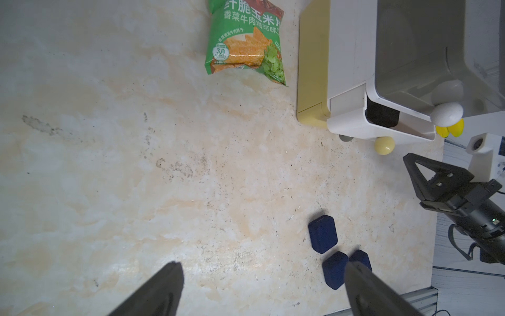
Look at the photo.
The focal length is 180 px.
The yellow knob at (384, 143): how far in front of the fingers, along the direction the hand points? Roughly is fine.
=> 20 cm.
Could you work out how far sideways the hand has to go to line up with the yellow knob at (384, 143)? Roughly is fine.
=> Right by 20 cm.
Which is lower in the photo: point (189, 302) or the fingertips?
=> Point (189, 302).
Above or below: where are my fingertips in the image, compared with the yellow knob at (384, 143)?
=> Below.
